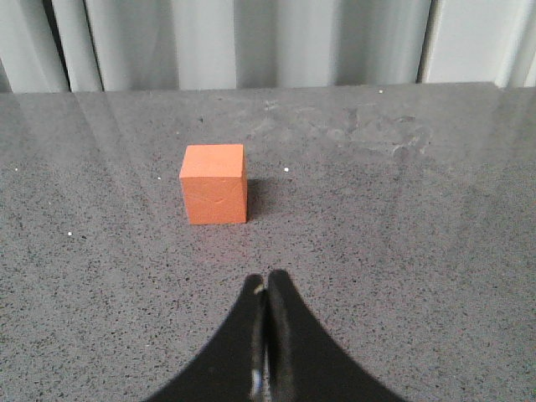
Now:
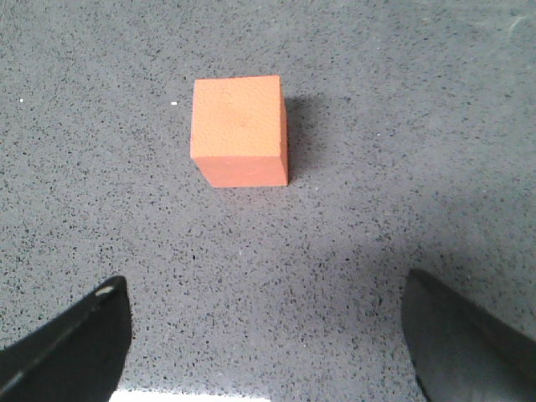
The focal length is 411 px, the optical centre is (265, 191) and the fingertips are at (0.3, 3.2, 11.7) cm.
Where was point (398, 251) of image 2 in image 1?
[327, 257]
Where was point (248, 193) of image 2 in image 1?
[215, 227]
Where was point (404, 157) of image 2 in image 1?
[330, 207]
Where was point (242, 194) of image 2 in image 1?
[211, 228]
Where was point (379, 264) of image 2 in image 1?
[314, 265]
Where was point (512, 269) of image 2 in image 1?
[411, 266]
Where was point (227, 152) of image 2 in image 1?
[205, 175]
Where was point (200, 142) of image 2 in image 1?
[187, 170]
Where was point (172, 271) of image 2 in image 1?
[147, 274]
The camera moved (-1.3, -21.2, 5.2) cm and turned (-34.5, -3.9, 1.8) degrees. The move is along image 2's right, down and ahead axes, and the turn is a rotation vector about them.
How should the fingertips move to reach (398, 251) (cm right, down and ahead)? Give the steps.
Same point in image 1: (327, 257)
Lens distortion: small
Corrected for the turn = (327, 257) rotated by (34.5, 3.9, -1.8) degrees = (362, -8)
Parallax in y = -8 - 251 = -259 px
Pixels from centre = -8 - 191 = -199 px
Depth = (focal length · move down - pixels from centre · move ahead) / parallax = (411 · (-21.2) - (-199) · 5.2) / (-259) = (-8713.2 - (-1034.8)) / (-259) = -7678.4 / (-259) = 29.6 cm
Right of the camera = (x - centre x) · depth / focal length = (398 - 265) · 29.6 / 411 = 9.6 cm
Down from the camera = (y - centre y) · depth / focal length = (251 - 191) · 29.6 / 411 = 4.3 cm
Offset = (right, down, depth) - fingertips = (9.6, 4.3, 29.6) - (0.3, 3.2, 11.7) = (9.3, 1.1, 17.9) cm
Between the fingers? no
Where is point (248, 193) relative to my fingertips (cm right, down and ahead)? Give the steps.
Same point in image 1: (215, 227)
Lens distortion: small
Corrected for the turn = (215, 227) rotated by (34.5, 3.9, -1.8) degrees = (236, -39)
Parallax in y = -39 - 193 = -232 px
Pixels from centre = -39 - 191 = -230 px
Depth = (focal length · move down - pixels from centre · move ahead) / parallax = (411 · (-21.2) - (-230) · 5.2) / (-232) = (-8713.2 - (-1196)) / (-232) = -7517.2 / (-232) = 32.4 cm
Right of the camera = (x - centre x) · depth / focal length = (248 - 265) · 32.4 / 411 = -1.3 cm
Down from the camera = (y - centre y) · depth / focal length = (193 - 191) · 32.4 / 411 = 0.2 cm
Offset = (right, down, depth) - fingertips = (-1.3, 0.2, 32.4) - (0.3, 3.2, 11.7) = (-1.6, -3.0, 20.7) cm
Between the fingers? no
